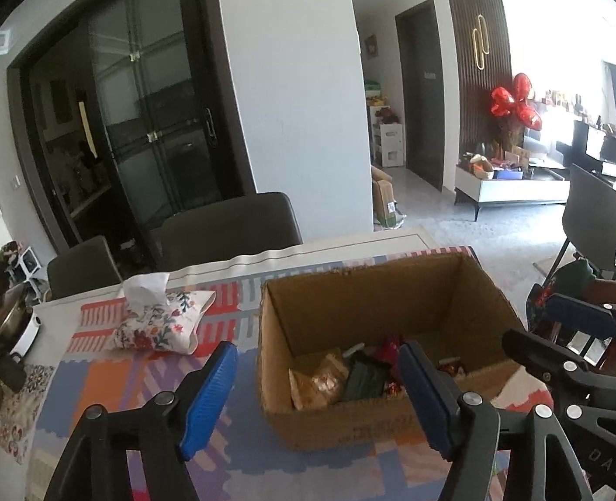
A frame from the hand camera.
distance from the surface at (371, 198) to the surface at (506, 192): 143 centimeters
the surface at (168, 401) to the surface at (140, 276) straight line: 42 centimeters
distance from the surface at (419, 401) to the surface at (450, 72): 261 centimeters
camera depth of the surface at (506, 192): 180 centimeters
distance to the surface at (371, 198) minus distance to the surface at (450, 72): -32 centimeters
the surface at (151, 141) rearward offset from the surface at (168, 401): 111 centimeters
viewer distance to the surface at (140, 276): 41 centimeters
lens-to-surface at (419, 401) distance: 8 centimeters
